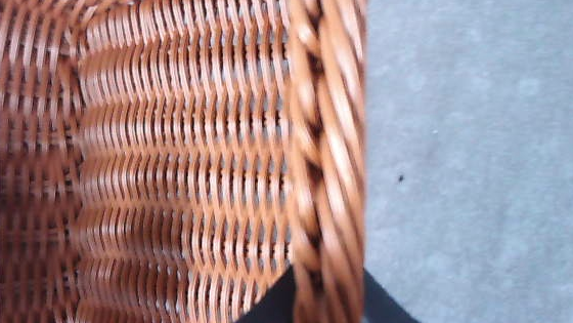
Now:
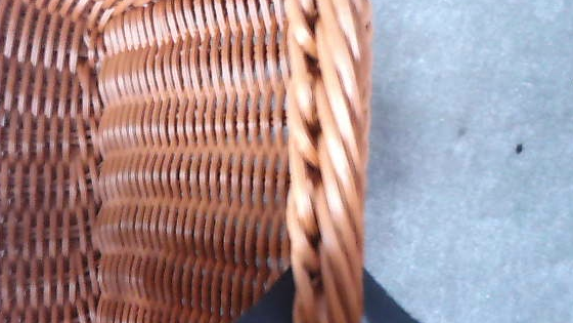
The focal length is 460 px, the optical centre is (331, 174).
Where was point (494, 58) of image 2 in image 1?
[382, 116]
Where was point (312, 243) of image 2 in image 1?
moved
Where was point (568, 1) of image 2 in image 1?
[427, 78]
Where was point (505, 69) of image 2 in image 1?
[390, 123]
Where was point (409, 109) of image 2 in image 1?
hidden
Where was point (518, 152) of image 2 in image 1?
[400, 180]
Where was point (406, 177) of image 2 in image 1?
hidden
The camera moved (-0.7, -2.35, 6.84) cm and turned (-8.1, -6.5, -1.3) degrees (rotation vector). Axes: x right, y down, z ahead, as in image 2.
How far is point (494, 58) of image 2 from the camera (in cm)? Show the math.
In image 1: (382, 116)
Lens distortion: small
Corrected for the turn = (382, 116) rotated by (8.1, 6.5, 1.3) degrees = (440, 48)
Disparity in x = 440 - 494 = -54 px
Pixels from centre = 440 - 331 = 109 px
Depth = (focal length * move right - pixels from centre * move ahead) / disparity = (460 * (-0.7) - 109 * 6.84) / (-54) = (-322 - 745.56) / (-54) = -1067.56 / (-54) = 19.8 cm
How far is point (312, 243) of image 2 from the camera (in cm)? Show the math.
In image 1: it moved, so can't triangulate
Estimated depth ≈ 8.9 cm
